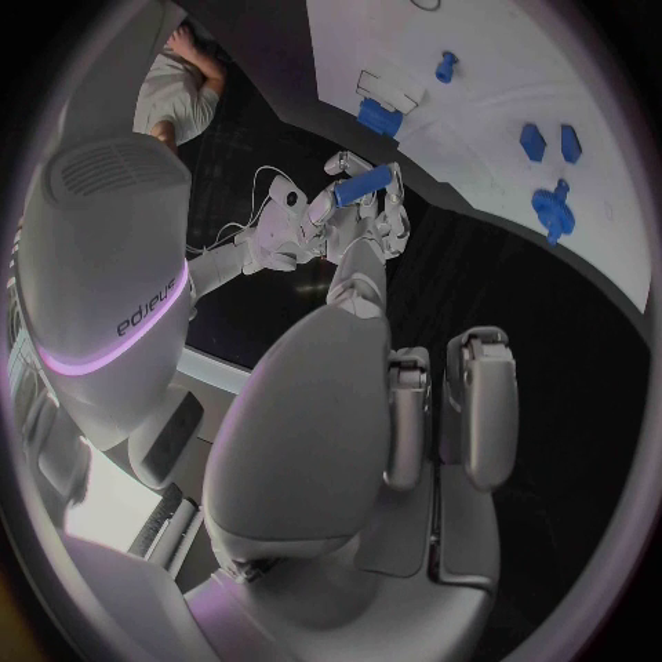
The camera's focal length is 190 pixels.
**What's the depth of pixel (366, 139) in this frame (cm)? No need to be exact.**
34

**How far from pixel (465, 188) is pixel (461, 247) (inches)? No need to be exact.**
22

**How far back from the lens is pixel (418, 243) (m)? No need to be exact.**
1.01

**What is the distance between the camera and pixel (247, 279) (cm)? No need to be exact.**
113

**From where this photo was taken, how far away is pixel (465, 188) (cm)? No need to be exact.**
25

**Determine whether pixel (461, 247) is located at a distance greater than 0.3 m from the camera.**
yes

